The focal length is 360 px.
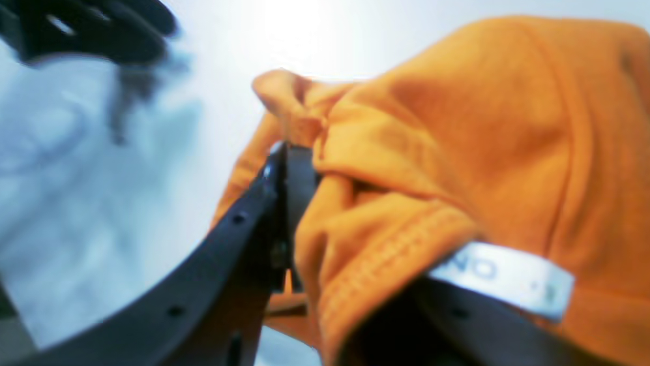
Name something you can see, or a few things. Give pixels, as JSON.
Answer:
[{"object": "T-shirt", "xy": [514, 131]}]

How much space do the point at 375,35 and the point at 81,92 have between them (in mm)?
265

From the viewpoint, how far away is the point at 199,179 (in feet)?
0.849

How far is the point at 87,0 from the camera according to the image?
239 mm

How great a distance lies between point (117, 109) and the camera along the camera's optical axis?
0.299m

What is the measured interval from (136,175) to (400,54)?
0.712ft

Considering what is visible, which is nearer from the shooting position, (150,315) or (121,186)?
(150,315)

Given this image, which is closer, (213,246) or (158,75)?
(213,246)

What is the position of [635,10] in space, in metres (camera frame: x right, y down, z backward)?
(0.187, -0.104, -0.219)

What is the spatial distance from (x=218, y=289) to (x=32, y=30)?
0.915 feet

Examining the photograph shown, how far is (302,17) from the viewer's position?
274 mm

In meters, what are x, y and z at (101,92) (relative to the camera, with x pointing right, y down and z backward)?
(-0.199, -0.080, -0.309)

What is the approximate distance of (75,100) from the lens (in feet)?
1.036

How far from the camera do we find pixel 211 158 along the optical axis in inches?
10.33

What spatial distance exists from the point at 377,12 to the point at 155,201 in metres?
0.213

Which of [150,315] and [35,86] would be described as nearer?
[150,315]

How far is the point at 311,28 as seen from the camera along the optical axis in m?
0.270

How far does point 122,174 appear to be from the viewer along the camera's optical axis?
0.279m
